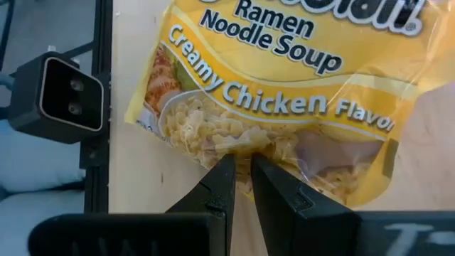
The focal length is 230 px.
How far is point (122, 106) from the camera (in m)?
0.18
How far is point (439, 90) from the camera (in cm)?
12.4
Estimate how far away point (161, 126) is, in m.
0.12
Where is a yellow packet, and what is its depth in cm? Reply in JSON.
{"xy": [288, 79], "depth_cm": 9.1}
